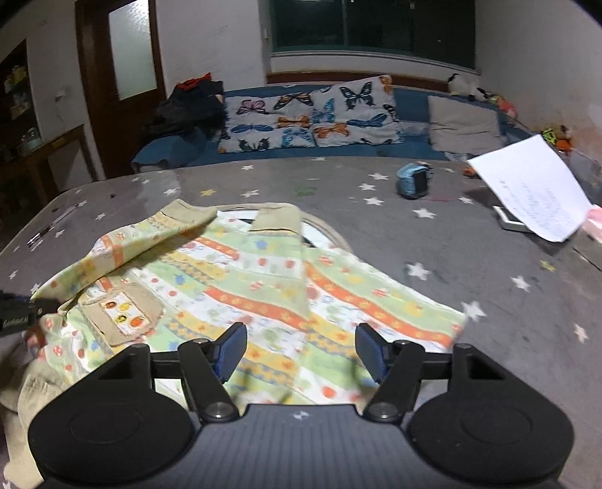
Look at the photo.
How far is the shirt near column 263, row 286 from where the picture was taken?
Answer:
The z-distance from the camera to the shirt near column 263, row 286 is 25.2cm.
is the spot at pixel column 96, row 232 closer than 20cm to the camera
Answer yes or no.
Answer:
no
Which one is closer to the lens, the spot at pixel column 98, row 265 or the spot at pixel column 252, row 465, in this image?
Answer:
Weighing the spot at pixel column 98, row 265 against the spot at pixel column 252, row 465 for camera distance, the nearer is the spot at pixel column 252, row 465.
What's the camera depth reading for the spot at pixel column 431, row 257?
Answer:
Along the camera's viewing axis, the spot at pixel column 431, row 257 is 27.4cm out.
